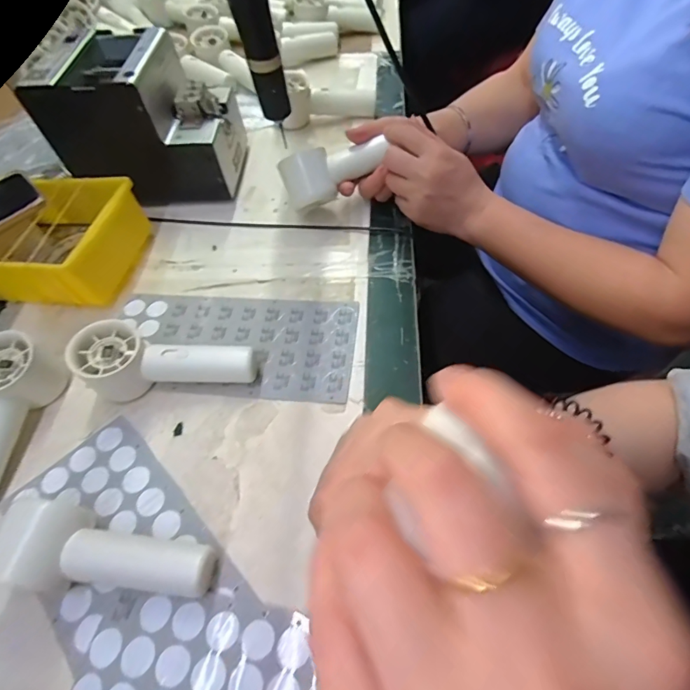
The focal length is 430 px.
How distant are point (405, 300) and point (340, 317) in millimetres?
69

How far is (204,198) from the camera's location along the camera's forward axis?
0.536 metres

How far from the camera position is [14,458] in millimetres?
374

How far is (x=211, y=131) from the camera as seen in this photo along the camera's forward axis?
1.592 ft

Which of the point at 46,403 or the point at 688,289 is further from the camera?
the point at 46,403

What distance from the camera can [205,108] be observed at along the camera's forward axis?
0.492m

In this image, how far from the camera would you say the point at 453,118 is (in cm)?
54.2

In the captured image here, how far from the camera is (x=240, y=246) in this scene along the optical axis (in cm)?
49.6

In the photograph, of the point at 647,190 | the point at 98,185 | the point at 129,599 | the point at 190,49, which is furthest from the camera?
the point at 190,49

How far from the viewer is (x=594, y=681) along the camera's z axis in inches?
2.67

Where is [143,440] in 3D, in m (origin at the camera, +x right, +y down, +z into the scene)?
(-0.174, 0.083, 0.376)

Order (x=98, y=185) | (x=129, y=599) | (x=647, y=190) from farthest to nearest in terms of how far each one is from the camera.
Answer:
(x=98, y=185) > (x=647, y=190) > (x=129, y=599)

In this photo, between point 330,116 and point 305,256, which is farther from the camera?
point 330,116

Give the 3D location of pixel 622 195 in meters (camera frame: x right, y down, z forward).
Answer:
(0.265, -0.142, 0.401)

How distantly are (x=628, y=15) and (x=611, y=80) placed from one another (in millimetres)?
65

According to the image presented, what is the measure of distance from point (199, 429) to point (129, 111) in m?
0.332

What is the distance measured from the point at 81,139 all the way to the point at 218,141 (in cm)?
14.4

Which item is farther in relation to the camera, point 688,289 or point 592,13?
point 592,13

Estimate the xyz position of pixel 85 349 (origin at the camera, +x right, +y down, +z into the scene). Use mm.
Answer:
(-221, 4, 372)

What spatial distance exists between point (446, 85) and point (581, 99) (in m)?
1.119

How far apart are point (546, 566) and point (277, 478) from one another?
0.292 meters

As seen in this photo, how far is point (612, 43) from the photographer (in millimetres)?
357

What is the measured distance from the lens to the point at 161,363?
37.1 centimetres
